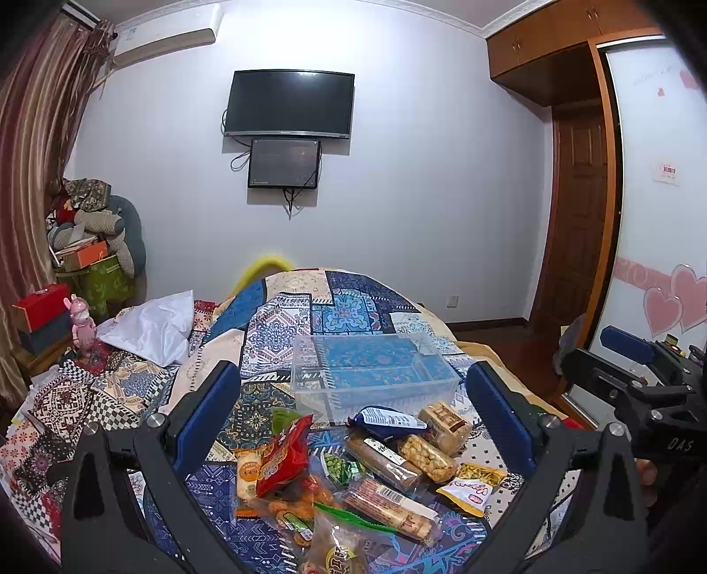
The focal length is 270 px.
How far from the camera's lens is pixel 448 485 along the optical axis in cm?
24.3

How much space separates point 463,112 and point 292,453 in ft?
6.688

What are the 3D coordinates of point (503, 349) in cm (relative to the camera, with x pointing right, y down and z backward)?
(113.4, 48.2, -179.9)

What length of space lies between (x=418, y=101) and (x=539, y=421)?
73.82 inches

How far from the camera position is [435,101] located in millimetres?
1445

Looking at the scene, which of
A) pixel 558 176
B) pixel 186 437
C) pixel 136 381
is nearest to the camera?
pixel 186 437

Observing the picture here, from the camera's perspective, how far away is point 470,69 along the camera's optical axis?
4.580ft

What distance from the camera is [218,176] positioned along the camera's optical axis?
1.358 meters

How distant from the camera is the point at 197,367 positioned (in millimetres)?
493

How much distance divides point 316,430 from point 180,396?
28.8cm

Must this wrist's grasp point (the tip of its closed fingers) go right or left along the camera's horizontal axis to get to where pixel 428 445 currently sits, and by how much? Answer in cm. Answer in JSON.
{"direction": "right", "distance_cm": 9.2}

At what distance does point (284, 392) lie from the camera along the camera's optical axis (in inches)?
17.14

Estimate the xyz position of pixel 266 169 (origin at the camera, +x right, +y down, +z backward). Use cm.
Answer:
(-47.9, -63.6, -133.8)

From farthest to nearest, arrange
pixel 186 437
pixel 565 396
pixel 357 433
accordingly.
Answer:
pixel 565 396, pixel 357 433, pixel 186 437

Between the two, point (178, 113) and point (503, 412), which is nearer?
point (503, 412)

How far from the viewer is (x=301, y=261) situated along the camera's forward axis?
1.621m

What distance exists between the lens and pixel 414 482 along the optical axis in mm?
247

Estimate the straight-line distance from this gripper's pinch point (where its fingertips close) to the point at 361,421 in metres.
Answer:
0.218

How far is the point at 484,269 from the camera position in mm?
1904

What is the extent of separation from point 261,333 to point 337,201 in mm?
1099

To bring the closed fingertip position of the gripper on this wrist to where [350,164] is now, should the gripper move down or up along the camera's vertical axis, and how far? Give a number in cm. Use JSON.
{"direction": "up", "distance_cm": 74.9}

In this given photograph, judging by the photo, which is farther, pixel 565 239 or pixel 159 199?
pixel 565 239

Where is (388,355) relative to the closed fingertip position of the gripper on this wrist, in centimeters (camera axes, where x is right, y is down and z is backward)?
(7.4, 11.4, -43.5)

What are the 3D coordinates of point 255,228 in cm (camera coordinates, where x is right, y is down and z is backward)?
(-58.1, -33.8, -150.3)

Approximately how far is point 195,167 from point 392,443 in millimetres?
1674

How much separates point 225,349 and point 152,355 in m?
0.421

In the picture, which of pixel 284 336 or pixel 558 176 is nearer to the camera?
pixel 284 336
